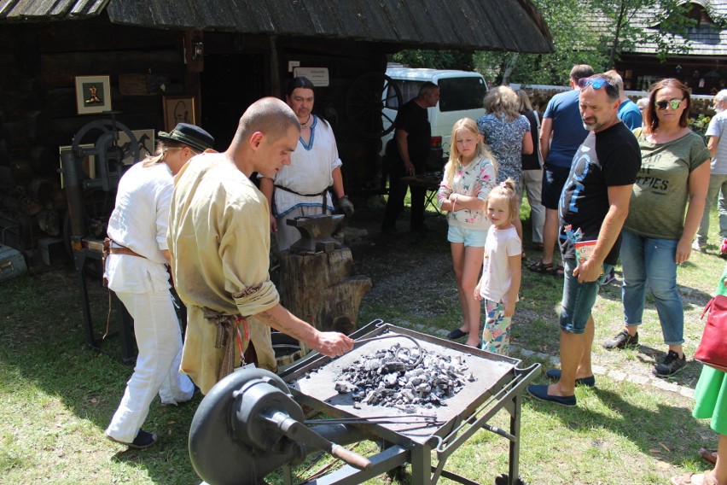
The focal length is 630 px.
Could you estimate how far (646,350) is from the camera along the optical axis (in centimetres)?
494

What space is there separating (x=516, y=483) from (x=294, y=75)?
221 inches

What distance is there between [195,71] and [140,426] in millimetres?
3779

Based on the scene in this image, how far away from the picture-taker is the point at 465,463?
3480mm

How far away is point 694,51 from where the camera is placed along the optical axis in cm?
1548

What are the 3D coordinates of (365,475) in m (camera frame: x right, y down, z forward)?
(0.01, 0.79, 2.14)

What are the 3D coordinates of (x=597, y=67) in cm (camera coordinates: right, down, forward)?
(528, -395, 1426)

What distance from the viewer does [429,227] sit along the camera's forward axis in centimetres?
864

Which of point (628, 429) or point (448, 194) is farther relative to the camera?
point (448, 194)

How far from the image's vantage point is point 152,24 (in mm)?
4348

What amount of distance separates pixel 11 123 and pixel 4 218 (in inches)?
46.2

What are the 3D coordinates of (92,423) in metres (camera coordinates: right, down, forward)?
(-1.63, 1.09, 3.81)

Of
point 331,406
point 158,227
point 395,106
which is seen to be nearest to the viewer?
point 331,406

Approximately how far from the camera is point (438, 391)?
2615mm

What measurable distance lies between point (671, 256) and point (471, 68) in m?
14.2

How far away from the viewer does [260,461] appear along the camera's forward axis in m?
2.00

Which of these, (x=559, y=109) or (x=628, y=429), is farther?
(x=559, y=109)

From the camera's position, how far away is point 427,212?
9625 millimetres

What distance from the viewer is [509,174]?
18.9 feet

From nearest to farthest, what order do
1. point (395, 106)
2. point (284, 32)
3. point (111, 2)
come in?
point (111, 2), point (284, 32), point (395, 106)

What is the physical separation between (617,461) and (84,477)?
113 inches

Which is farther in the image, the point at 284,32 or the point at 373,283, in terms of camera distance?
the point at 373,283

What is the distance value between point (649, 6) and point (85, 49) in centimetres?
1204
